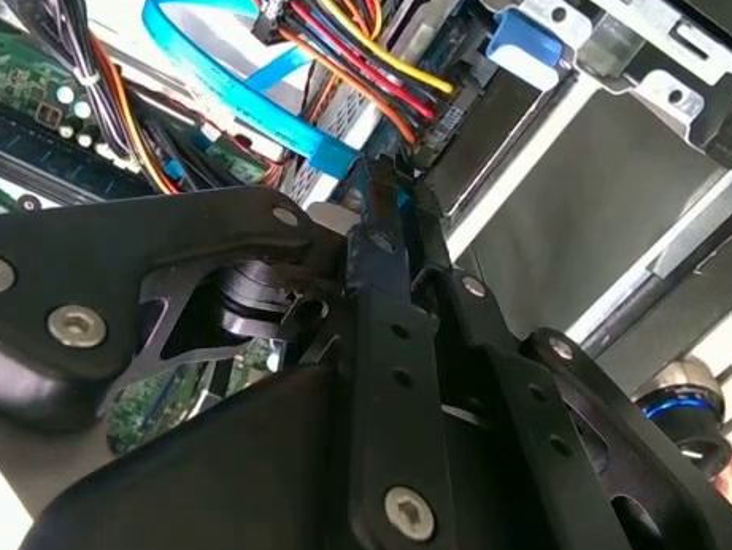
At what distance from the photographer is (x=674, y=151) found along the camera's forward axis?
7.43 inches

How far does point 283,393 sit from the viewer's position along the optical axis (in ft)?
0.265

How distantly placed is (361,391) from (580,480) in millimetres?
30

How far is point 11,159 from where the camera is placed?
0.902 ft

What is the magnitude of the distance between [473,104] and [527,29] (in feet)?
0.069

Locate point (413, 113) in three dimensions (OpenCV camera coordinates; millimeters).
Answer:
(11, -39, 149)

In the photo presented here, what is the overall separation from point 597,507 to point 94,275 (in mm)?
68

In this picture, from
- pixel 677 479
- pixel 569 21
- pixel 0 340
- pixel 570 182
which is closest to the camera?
pixel 0 340

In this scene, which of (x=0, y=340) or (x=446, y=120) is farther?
(x=446, y=120)

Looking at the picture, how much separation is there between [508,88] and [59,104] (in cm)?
22.7

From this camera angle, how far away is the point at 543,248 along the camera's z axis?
0.252m

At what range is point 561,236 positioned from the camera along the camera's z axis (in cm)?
24.3

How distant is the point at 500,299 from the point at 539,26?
0.466 feet

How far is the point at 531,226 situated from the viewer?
267 millimetres

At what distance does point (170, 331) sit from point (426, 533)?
0.168 feet

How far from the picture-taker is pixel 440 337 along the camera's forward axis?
119mm

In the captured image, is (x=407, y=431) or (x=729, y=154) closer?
(x=407, y=431)

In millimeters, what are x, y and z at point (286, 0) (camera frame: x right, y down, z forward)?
(-18, -63, 141)

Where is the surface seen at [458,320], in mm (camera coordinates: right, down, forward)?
(17, 8, 116)

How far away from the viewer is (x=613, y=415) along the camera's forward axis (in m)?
0.109

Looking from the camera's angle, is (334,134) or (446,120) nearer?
(446,120)

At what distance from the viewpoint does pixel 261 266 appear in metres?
0.105

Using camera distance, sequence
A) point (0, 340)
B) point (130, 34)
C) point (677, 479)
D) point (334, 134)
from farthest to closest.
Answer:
point (130, 34) → point (334, 134) → point (677, 479) → point (0, 340)
